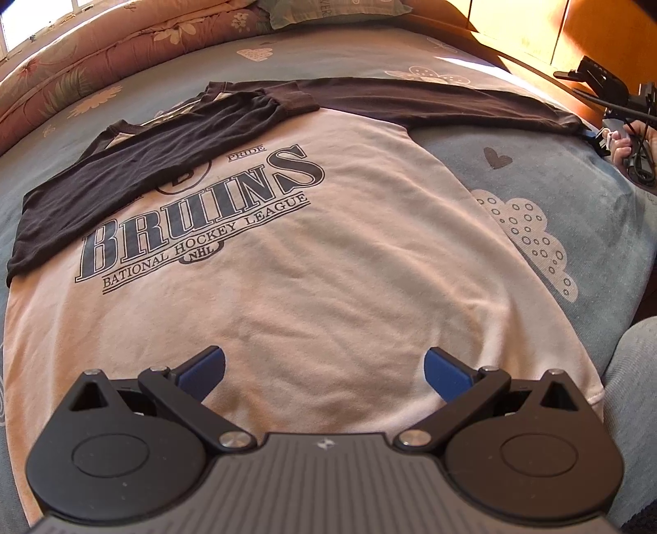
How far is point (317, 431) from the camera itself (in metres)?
0.14

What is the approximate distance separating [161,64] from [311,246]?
2.520 feet

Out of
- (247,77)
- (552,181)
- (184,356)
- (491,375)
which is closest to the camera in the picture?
(491,375)

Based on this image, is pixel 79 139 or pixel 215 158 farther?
pixel 79 139

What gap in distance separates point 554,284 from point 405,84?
0.35m

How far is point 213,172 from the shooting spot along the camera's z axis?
0.26 m

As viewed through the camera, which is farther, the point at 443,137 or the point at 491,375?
the point at 443,137

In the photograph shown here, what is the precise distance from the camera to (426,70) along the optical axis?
0.45 metres

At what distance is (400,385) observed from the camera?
0.16 meters

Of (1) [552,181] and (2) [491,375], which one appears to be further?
(1) [552,181]

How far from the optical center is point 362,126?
0.957 ft

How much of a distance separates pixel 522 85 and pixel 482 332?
633 mm

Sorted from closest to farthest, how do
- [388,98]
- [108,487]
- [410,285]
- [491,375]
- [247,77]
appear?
[108,487]
[491,375]
[410,285]
[388,98]
[247,77]

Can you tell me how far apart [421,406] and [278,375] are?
79 mm

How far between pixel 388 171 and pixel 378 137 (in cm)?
5.6

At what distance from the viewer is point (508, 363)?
15.7 centimetres

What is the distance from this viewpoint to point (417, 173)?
25.2cm

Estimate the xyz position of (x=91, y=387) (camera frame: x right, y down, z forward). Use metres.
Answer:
(-0.074, 0.035, 0.071)

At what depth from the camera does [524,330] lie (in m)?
0.17

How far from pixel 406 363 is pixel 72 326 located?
23.4 centimetres

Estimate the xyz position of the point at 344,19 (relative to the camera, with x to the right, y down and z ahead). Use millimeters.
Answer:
(53, -719, 629)

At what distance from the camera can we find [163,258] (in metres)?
0.20

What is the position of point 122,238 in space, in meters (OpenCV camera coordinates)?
(-0.169, -0.033, 0.214)
